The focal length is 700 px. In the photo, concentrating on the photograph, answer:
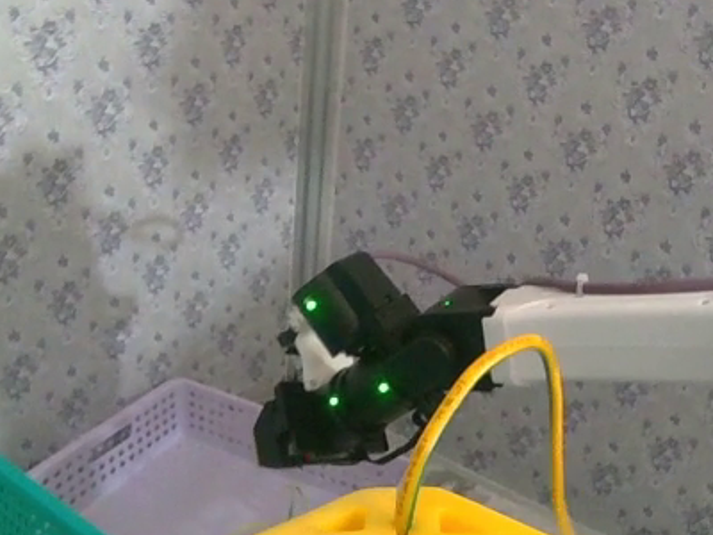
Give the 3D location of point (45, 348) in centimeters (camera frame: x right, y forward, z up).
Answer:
(-32.5, 74.4, -8.5)

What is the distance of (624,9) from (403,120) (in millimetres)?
300

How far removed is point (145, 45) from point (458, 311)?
1.545 feet

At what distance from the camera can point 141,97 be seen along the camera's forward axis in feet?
2.458

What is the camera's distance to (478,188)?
85.7 cm

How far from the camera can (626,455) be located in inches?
32.44

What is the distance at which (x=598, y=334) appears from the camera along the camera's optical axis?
0.424 metres

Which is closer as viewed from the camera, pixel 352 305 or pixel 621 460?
pixel 352 305

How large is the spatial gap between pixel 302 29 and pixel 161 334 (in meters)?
0.428

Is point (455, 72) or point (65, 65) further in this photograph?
point (455, 72)

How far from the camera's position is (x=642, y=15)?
0.694 meters

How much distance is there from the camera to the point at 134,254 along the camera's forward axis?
801 millimetres

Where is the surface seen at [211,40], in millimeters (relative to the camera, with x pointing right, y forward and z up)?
(-165, 802, 258)

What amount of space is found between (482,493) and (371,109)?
1.671 feet

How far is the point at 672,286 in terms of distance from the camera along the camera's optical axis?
1.388 feet

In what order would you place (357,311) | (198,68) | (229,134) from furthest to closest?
(229,134), (198,68), (357,311)

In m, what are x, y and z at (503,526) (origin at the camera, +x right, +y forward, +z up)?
(0.017, 0.078, -0.029)

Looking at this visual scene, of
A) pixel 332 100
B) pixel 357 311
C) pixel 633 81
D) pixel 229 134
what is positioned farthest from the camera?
pixel 332 100

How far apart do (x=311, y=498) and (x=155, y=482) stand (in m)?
0.182

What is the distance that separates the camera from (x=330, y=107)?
948 mm

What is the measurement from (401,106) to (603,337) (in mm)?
543

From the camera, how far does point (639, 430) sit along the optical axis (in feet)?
2.646

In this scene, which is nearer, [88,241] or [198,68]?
[88,241]
